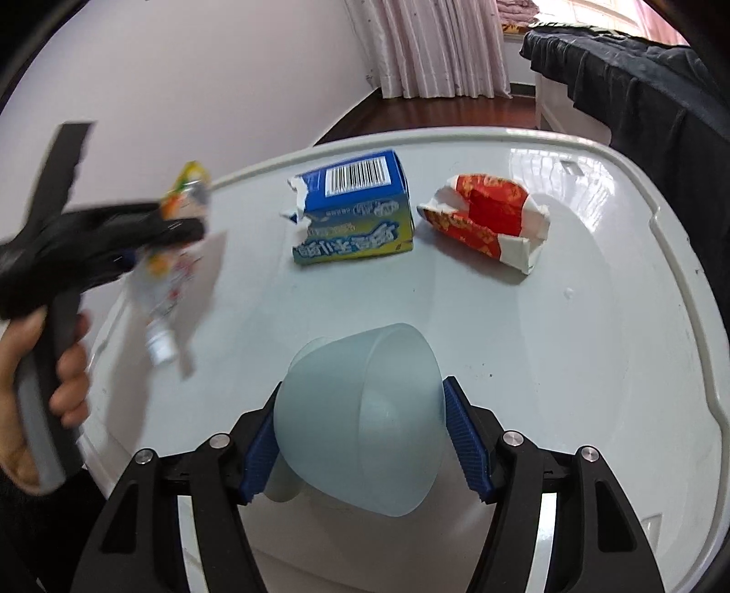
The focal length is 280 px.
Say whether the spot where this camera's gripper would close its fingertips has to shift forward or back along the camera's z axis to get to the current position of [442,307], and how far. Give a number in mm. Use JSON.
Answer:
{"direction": "forward", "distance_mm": 23}

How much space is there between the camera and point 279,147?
0.850 metres

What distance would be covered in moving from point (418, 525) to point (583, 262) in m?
0.176

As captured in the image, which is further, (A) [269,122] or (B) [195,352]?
(A) [269,122]

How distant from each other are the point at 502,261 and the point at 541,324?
42 millimetres

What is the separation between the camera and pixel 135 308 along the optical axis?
0.256m

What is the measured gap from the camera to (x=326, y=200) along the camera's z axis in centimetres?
14.9

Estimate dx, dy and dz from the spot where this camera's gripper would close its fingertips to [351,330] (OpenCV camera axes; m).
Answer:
(-0.011, -0.029, 0.030)

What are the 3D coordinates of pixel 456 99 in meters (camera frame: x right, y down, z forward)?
(0.548, -1.347, 1.291)

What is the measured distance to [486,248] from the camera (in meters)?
0.146

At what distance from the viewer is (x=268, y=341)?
0.171 m

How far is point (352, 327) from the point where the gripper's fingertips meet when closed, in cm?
4.4

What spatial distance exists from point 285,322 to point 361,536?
133 mm

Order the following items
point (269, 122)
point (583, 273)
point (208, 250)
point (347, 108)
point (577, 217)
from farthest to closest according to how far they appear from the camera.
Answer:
point (347, 108)
point (269, 122)
point (208, 250)
point (577, 217)
point (583, 273)

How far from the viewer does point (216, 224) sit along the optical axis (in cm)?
28.6

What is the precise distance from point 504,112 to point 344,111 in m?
0.856

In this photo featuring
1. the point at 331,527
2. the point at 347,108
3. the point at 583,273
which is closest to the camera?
the point at 331,527

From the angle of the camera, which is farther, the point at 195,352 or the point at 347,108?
the point at 347,108

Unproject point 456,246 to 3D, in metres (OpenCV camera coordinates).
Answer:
(0.058, -0.046, 0.173)

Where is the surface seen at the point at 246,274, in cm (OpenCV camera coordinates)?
(-10.1, -3.5, 21.5)

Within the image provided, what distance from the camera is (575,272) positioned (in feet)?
0.450

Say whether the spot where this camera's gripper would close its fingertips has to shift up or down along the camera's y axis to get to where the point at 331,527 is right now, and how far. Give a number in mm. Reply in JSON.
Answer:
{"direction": "down", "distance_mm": 60}

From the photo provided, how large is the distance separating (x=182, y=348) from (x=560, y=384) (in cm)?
25.8

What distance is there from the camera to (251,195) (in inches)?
11.77

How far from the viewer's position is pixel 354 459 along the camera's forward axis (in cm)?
6.9

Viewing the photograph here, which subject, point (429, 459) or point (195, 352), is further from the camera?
point (195, 352)

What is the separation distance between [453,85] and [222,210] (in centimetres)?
170.5
